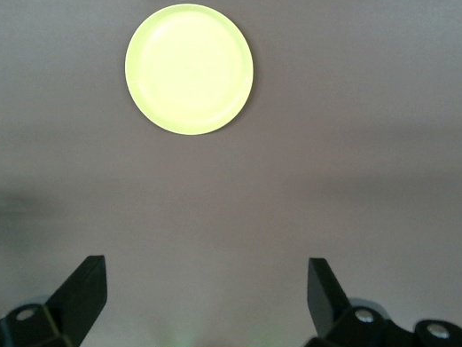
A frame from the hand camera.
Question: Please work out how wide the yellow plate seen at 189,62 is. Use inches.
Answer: Somewhere near 7.2 inches.

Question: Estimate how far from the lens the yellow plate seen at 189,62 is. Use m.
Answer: Close to 0.499 meters.

